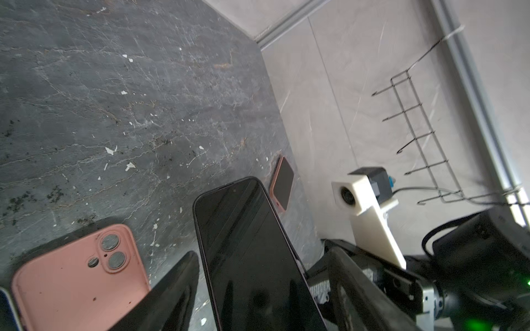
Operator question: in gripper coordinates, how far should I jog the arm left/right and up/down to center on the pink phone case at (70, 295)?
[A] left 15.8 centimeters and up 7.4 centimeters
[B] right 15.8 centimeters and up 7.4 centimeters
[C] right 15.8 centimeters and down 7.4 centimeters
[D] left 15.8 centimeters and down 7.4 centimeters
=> [D]
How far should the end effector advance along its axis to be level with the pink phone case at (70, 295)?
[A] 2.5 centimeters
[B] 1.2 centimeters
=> [A]
